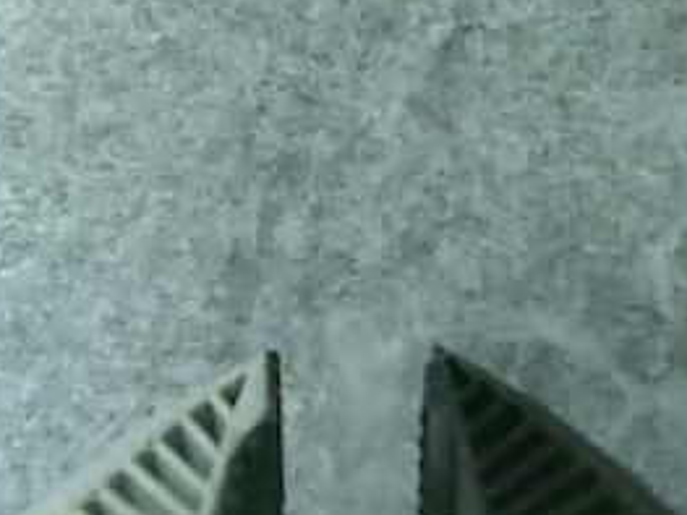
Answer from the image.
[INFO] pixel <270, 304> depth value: 0.18 meters
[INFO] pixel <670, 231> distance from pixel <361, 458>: 0.06 meters
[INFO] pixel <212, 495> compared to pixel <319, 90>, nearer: pixel <212, 495>
